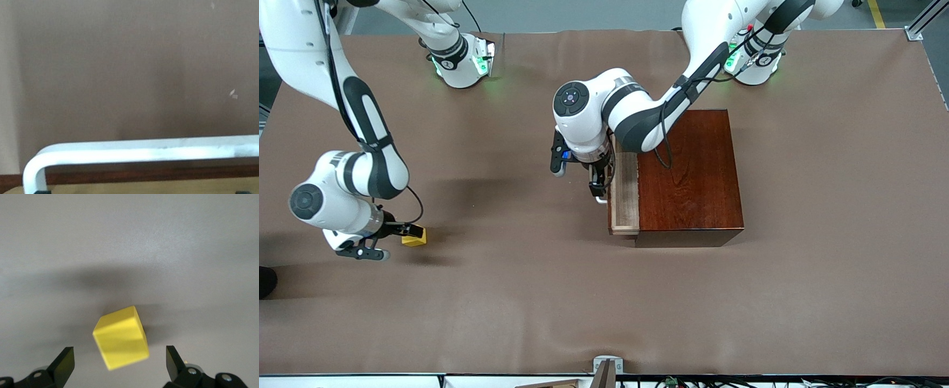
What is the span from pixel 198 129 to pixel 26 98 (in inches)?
7.14

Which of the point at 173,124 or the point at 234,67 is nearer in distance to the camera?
the point at 234,67

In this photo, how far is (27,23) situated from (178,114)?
174 mm

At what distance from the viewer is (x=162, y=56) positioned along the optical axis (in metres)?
0.302

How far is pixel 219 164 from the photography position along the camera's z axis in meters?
0.225

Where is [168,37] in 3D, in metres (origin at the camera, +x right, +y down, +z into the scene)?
(0.038, -0.058, 0.295)

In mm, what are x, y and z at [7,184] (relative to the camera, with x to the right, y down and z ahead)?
(-90, 66, 243)

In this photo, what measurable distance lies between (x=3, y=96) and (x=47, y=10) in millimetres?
102

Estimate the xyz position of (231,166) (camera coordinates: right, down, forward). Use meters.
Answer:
(0.075, 0.051, 0.221)

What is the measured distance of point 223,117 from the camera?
0.313 metres

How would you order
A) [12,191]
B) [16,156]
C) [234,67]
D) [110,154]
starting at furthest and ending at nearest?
[16,156] > [234,67] > [12,191] > [110,154]

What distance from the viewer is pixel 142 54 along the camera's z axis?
0.304 metres

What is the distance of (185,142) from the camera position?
6.91 inches

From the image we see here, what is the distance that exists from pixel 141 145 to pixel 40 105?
0.184 metres

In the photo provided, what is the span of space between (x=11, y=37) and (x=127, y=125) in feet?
0.474

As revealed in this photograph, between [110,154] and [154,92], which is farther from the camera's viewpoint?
[154,92]

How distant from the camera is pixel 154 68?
0.306m

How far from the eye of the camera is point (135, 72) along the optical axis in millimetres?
310

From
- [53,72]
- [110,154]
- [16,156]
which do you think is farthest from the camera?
[16,156]

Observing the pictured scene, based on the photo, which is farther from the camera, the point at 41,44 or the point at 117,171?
the point at 41,44

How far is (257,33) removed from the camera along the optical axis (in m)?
0.284

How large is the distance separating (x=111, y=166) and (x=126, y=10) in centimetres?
14.5

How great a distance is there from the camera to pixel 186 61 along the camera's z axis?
300 mm
